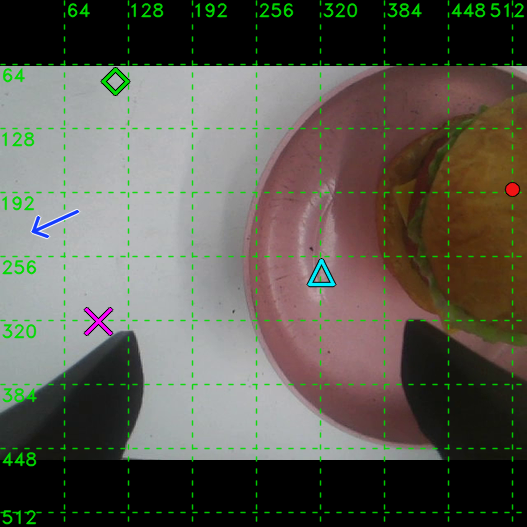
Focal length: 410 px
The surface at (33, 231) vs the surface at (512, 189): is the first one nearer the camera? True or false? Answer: False.
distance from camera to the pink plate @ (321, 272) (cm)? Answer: Roughly 23.3 centimeters.
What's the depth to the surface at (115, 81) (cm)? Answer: Roughly 20.4 centimeters.
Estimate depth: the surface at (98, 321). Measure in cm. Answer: Roughly 22.5 centimeters.
